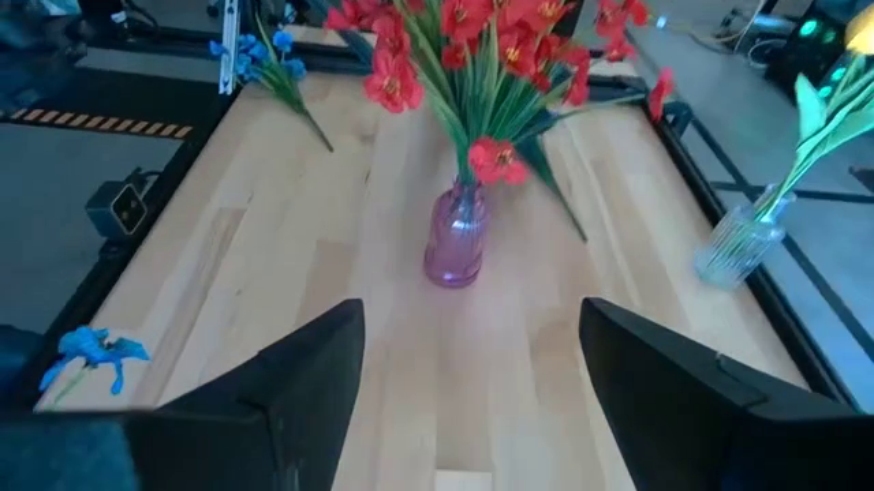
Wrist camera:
1. Would the leaf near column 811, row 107 sit on the right once the photo is rotated through 180 degrees?
No
2. If the robot shifts sideways to the camera's right, does it go away from or toward the leaf?
Toward
